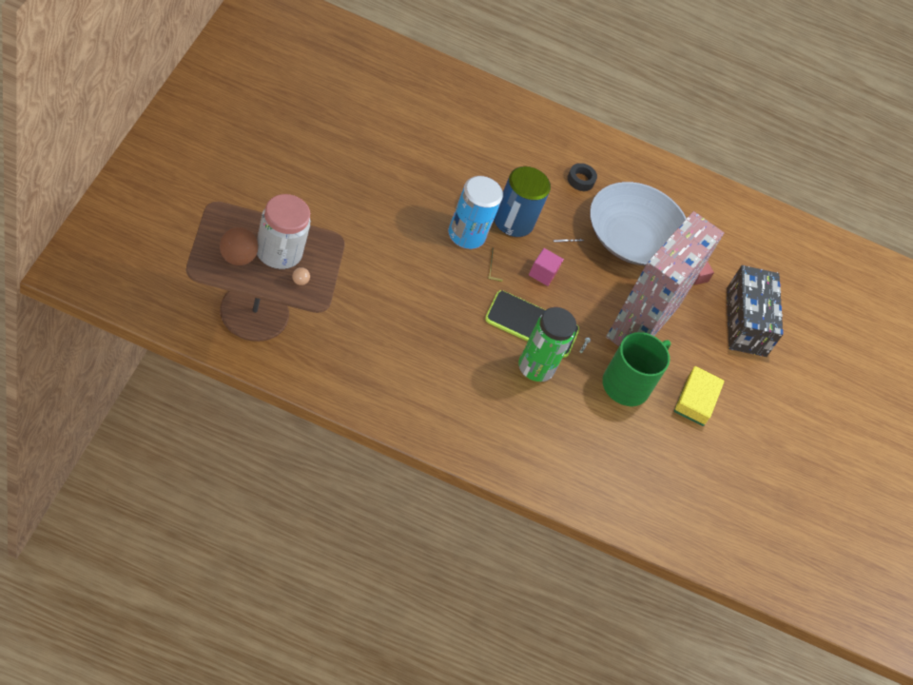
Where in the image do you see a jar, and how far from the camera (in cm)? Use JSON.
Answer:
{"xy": [283, 231], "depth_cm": 217.9}

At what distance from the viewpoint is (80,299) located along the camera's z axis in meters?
2.324

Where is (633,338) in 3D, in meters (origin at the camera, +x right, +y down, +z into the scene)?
(0.288, -0.007, 2.435)

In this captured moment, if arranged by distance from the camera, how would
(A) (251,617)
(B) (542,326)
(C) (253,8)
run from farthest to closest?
(A) (251,617) > (C) (253,8) > (B) (542,326)

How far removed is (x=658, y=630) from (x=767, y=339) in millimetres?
1015

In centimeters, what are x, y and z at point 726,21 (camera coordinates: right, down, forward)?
(82.0, -97.6, 456.1)

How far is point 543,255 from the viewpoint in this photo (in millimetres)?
2546

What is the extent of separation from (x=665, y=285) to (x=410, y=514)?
1165 mm

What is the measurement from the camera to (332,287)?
2.257 meters

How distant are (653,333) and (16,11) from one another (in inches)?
45.78

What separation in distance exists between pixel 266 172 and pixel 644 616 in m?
1.403

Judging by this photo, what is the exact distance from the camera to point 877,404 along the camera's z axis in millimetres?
2586

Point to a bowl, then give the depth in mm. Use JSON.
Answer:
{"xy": [634, 220], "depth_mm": 2689}

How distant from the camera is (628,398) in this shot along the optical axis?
2439 millimetres

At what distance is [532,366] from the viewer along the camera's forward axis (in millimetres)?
2410

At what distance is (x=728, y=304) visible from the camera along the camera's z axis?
2621 millimetres

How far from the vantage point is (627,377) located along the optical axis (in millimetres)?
2402

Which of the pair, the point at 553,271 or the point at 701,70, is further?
the point at 701,70

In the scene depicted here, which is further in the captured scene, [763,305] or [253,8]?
[253,8]
